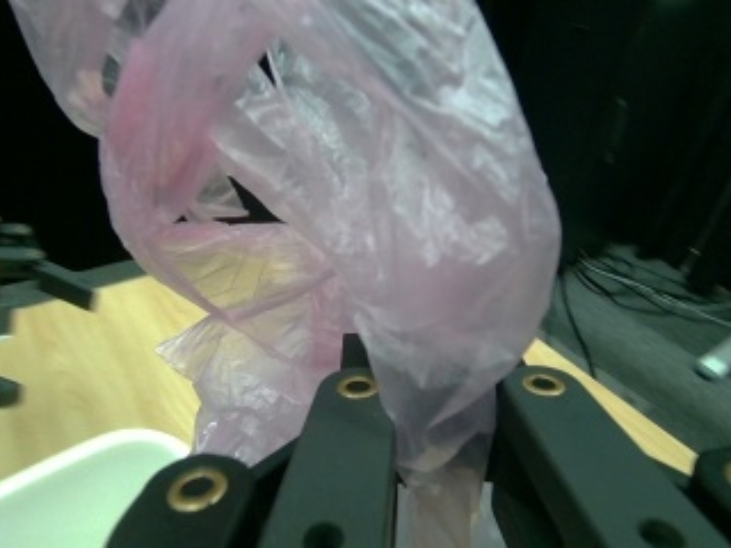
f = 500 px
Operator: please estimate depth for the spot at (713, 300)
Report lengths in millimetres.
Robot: Approximately 1877 mm.
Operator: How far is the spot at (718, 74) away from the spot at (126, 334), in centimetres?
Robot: 202.0 cm or so.
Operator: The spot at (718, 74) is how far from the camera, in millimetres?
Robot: Close to 1679 mm.
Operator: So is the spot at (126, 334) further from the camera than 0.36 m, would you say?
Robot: Yes.
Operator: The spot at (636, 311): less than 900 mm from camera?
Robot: No.
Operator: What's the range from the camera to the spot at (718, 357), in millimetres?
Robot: Approximately 1556 mm.
